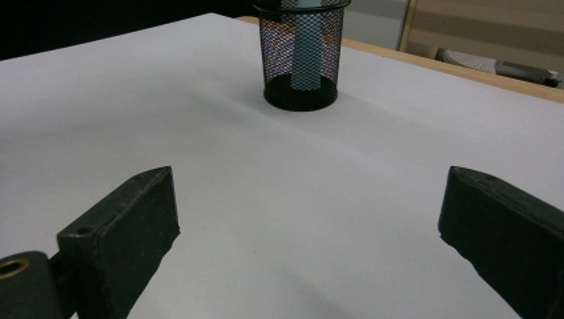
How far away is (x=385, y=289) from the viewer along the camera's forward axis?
0.154 m

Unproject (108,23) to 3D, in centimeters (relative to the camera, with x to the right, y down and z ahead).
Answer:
(-51.2, -40.3, 84.9)

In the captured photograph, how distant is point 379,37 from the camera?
1425 millimetres

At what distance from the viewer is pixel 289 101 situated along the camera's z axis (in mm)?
295

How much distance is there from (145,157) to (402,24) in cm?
142.5

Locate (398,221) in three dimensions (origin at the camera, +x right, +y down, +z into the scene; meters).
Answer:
(0.077, 0.041, 0.189)

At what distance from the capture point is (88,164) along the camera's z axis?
9.36 inches

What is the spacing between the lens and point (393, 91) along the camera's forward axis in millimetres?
331

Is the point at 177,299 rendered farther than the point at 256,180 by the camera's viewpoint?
No

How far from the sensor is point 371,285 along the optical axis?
0.511 ft

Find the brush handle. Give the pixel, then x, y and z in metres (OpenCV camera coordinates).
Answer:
(306, 56), at (0.023, -0.094, 0.265)

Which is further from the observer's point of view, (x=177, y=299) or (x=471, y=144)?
(x=471, y=144)

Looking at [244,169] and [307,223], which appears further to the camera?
[244,169]

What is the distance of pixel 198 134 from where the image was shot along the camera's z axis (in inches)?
10.56

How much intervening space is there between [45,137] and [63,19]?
2.324 feet

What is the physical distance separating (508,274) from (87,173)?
0.868ft

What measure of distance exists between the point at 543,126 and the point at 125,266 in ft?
1.156

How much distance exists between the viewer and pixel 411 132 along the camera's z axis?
0.874ft
